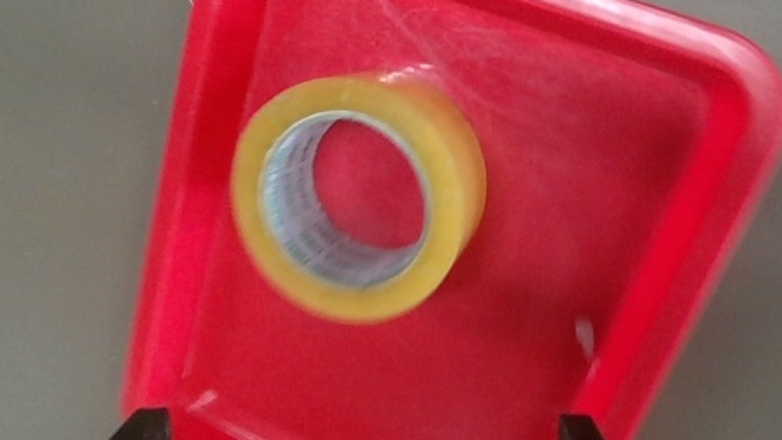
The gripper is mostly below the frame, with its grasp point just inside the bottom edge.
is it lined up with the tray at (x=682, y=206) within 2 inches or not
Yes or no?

no

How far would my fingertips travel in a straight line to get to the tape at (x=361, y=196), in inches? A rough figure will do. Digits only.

8

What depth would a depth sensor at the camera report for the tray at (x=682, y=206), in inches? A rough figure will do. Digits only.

12

